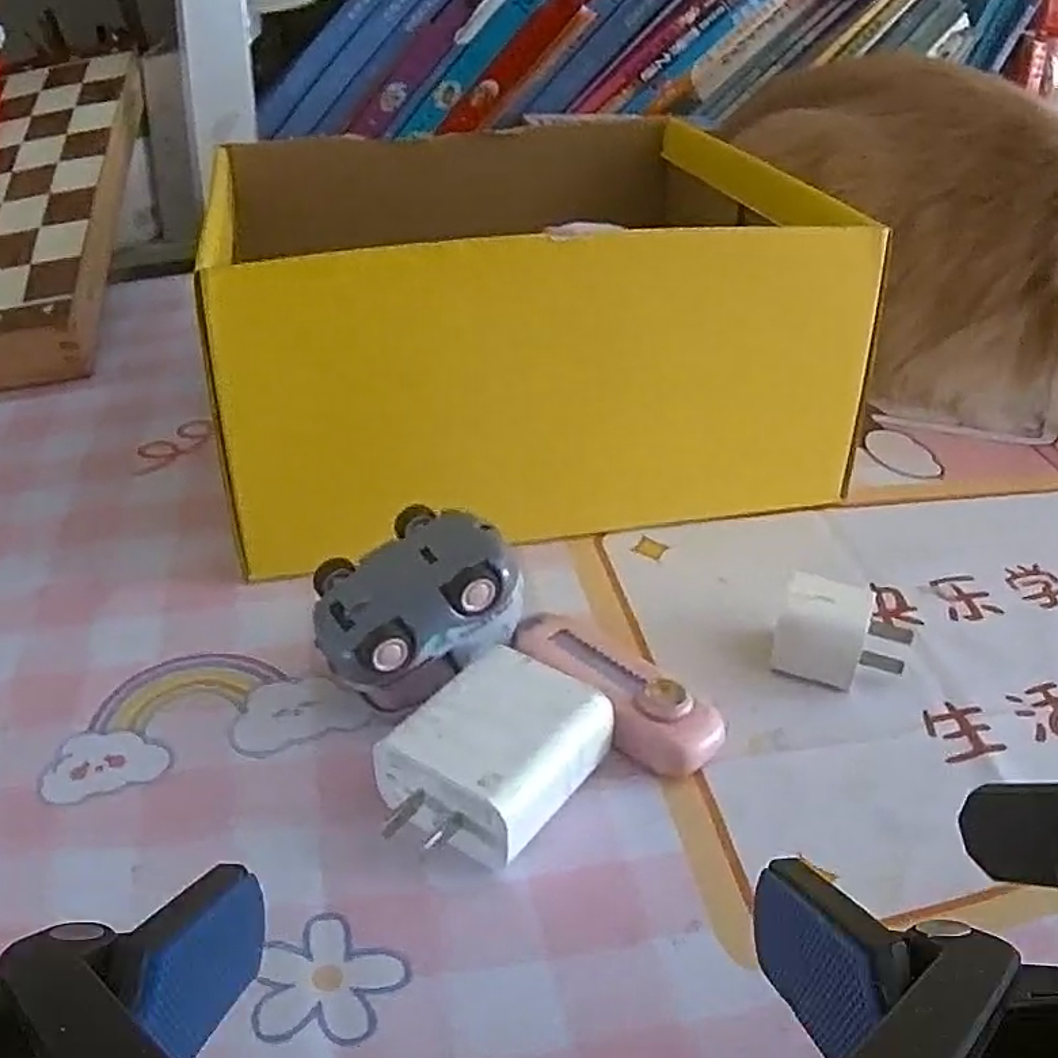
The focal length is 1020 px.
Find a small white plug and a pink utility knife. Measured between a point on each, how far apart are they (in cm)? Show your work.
Small white plug: at (829, 632), depth ≈ 29.8 cm
Pink utility knife: at (632, 697), depth ≈ 28.5 cm
Gap across the image ≈ 6.5 cm
Depth gap = 29.8 - 28.5 = 1.3 cm
Distance = √(gap across the image² + depth gap²) = √(6.5² + 1.3²) = 6.6 cm
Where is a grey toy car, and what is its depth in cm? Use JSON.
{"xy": [418, 602], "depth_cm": 27.6}
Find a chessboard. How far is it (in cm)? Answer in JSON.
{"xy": [8, 229], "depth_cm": 48.7}
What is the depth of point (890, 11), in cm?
64.4
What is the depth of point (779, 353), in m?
0.341
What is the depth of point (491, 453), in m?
0.341
